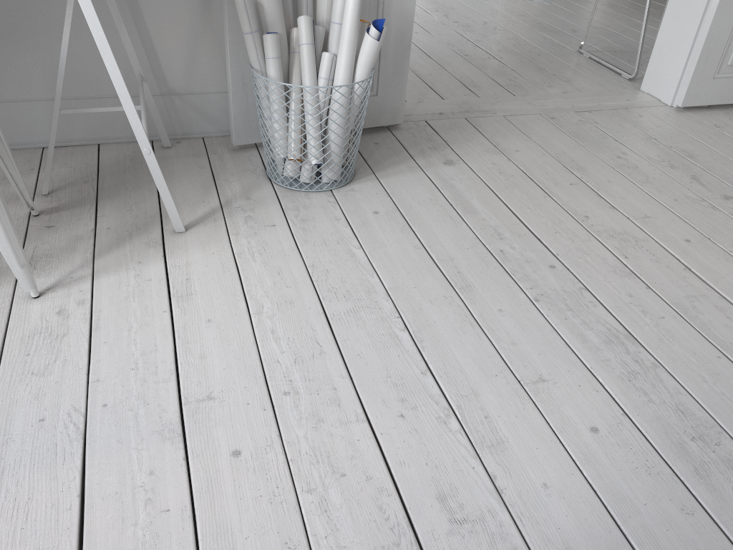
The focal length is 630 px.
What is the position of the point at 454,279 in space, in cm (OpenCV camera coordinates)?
(23, 2, 166)

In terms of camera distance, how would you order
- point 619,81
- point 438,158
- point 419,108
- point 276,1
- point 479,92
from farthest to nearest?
point 619,81 → point 479,92 → point 419,108 → point 438,158 → point 276,1

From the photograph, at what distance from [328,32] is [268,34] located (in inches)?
9.1

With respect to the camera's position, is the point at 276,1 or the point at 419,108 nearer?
the point at 276,1

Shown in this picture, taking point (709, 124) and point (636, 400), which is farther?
point (709, 124)

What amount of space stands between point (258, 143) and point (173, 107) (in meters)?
0.31

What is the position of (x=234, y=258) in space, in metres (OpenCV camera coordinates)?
(-0.35, -0.04, 1.70)

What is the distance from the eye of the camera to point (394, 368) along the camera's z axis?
1371 mm

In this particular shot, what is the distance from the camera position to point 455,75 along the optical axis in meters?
3.03

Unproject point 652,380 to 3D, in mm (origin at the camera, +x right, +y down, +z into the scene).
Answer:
(628, 237, 1393)

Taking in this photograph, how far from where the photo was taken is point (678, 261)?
71.1 inches

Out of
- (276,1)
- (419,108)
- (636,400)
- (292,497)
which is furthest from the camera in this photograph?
(419,108)

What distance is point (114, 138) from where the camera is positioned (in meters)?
2.19

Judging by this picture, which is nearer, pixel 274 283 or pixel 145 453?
pixel 145 453

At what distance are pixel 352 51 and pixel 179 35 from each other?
613 mm

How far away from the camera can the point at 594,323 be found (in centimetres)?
154

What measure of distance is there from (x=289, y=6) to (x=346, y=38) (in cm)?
22

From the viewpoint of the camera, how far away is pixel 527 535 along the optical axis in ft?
3.51

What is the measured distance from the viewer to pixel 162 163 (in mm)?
2083

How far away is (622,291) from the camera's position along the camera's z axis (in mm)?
1666

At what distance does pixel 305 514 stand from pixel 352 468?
124 mm

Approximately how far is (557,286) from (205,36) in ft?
4.53

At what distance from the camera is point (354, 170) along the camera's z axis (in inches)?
83.9
